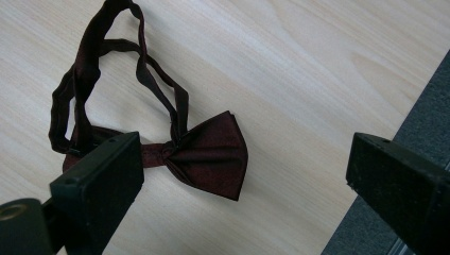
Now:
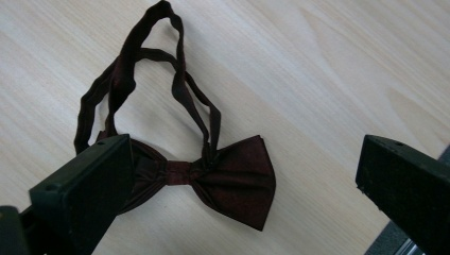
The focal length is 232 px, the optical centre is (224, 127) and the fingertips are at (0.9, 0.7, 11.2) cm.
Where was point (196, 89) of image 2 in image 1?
[162, 73]
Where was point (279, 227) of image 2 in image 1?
[255, 196]
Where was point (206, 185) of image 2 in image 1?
[180, 163]
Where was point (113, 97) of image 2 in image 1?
[78, 86]
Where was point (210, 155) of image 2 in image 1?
[179, 132]
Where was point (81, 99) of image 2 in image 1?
[52, 94]
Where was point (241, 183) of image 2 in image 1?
[213, 157]
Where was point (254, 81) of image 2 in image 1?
[219, 60]
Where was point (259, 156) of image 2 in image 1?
[230, 131]
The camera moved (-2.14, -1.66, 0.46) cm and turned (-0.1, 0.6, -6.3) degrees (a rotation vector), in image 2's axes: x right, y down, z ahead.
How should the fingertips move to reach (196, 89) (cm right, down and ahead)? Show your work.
Match in image 1: (162, 73)
Lens distortion: small
With the camera's turn undone = (162, 73) rotated by (0.1, -0.6, 6.3) degrees = (166, 66)
Shift in x = 166 − 196 = -30 px
Pixels from centre = 166 − 224 = -58 px
Depth = (focal length × move right − pixels from centre × move ahead) / shift = (232 × (-2.14) − (-58) × 0.46) / (-30) = (-496.48 − (-26.68)) / (-30) = -469.8 / (-30) = 15.7 cm
Right of the camera = (x − centre x) × depth / focal length = (196 − 224) × 15.7 / 232 = -1.9 cm
Down from the camera = (y − centre y) × depth / focal length = (89 − 127) × 15.7 / 232 = -2.6 cm
Offset = (right, down, depth) − fingertips = (-1.9, -2.6, 15.7) − (0.9, 0.7, 11.2) = (-2.8, -3.3, 4.5) cm
Would closing now pinch that exact spot? no
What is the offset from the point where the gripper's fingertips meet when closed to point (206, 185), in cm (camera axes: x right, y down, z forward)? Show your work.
Match in image 1: (180, 163)
Lens distortion: small
With the camera's turn undone = (180, 163) rotated by (0.1, -0.6, 6.3) degrees = (174, 157)
Shift in x = 174 − 206 = -32 px
Pixels from centre = 174 − 224 = -50 px
Depth = (focal length × move right − pixels from centre × move ahead) / shift = (232 × (-2.14) − (-50) × 0.46) / (-32) = (-496.48 − (-23)) / (-32) = -473.48 / (-32) = 14.8 cm
Right of the camera = (x − centre x) × depth / focal length = (206 − 224) × 14.8 / 232 = -1.1 cm
Down from the camera = (y − centre y) × depth / focal length = (185 − 127) × 14.8 / 232 = 3.7 cm
Offset = (right, down, depth) − fingertips = (-1.1, 3.7, 14.8) − (0.9, 0.7, 11.2) = (-2.0, 3.0, 3.6) cm
Would closing now pinch that exact spot? no
